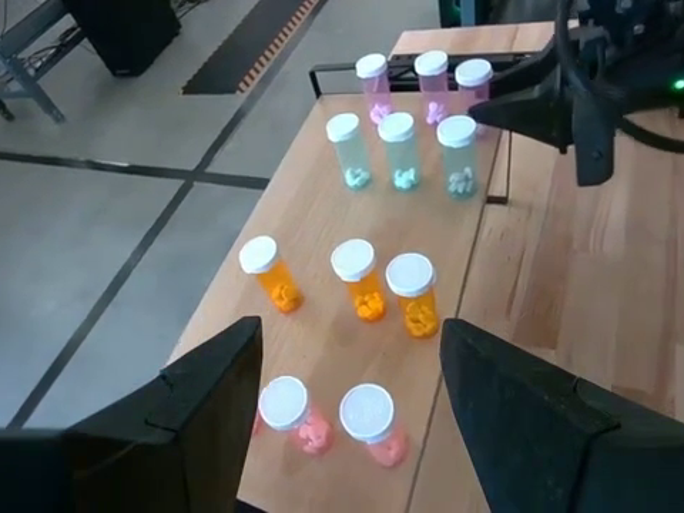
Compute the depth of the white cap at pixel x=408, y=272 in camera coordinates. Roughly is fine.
26 centimetres.
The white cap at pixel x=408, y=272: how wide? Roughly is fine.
3 centimetres.
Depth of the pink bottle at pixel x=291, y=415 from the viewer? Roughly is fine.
23 centimetres.
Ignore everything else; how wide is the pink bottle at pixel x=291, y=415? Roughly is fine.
2 centimetres.
